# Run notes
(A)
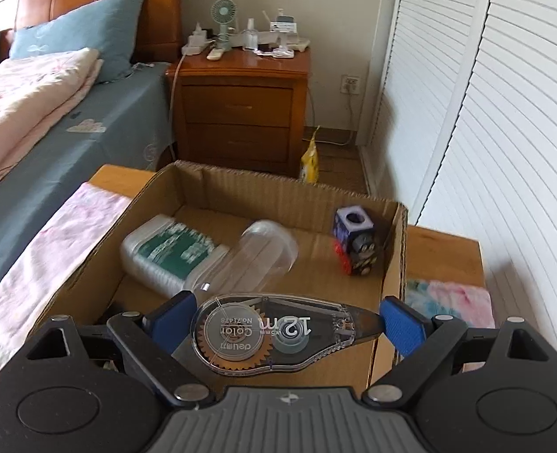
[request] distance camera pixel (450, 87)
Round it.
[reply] around 64 cm
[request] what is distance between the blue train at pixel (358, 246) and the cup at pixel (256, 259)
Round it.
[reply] around 9 cm
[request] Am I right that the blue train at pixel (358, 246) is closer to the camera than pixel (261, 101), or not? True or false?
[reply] true
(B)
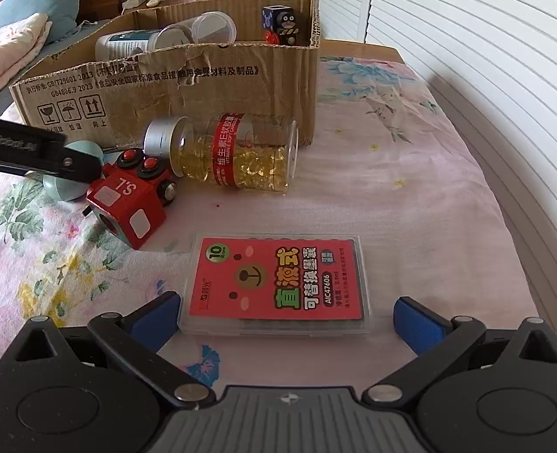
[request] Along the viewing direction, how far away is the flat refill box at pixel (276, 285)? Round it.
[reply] around 15 cm
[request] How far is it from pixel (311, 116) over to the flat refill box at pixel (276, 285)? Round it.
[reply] around 12 cm
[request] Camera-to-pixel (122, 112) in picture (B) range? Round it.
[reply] around 21 cm
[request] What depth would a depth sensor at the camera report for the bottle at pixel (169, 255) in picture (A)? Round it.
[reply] around 26 cm
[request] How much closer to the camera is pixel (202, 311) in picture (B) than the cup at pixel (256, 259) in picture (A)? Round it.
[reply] 13 cm
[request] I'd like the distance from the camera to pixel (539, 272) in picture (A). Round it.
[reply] around 33 cm
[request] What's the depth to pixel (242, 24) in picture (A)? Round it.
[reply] around 115 cm
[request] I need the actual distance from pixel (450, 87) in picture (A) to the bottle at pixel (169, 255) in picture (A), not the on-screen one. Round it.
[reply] around 71 cm
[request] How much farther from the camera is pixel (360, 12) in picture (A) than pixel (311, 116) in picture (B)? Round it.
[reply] 91 cm
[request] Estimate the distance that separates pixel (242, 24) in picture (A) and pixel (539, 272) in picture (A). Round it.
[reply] around 130 cm
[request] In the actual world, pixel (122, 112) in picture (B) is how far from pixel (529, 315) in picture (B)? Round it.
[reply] around 30 cm
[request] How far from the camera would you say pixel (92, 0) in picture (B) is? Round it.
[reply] around 94 cm
